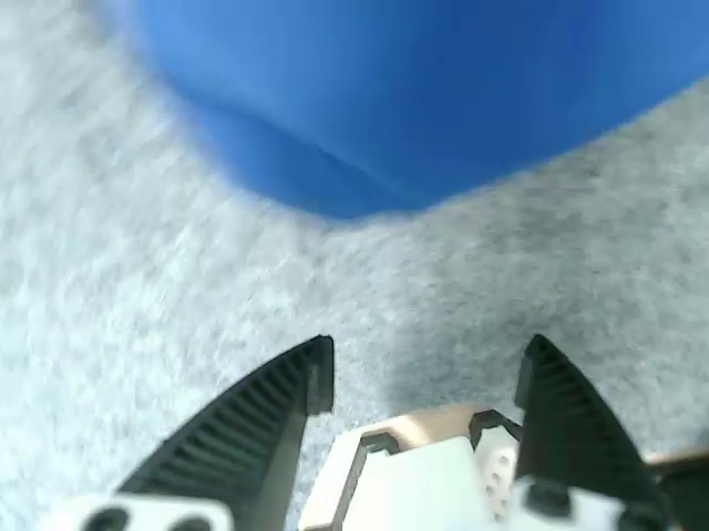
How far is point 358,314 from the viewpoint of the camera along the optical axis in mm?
214

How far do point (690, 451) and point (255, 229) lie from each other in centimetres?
23.0

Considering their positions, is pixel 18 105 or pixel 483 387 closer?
pixel 18 105

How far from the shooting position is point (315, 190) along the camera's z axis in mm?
195

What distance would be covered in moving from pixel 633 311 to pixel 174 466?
0.197m

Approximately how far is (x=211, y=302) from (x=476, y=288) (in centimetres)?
11.2

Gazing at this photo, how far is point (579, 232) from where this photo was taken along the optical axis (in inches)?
7.88

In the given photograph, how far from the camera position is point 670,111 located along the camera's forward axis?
18.3cm

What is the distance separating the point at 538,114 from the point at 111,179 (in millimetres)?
163

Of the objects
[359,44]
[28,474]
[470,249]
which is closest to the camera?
[359,44]

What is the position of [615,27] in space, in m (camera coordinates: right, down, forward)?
(0.089, -0.082, 0.171)

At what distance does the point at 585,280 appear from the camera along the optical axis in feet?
0.683

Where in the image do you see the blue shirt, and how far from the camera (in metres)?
(410, 89), 0.178 metres

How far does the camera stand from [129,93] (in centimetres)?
18.4

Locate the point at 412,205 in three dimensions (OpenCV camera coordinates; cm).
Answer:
(2.3, -2.4, 19.6)

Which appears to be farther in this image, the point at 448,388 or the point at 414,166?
the point at 448,388

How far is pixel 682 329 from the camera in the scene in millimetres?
216

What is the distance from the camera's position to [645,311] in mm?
213
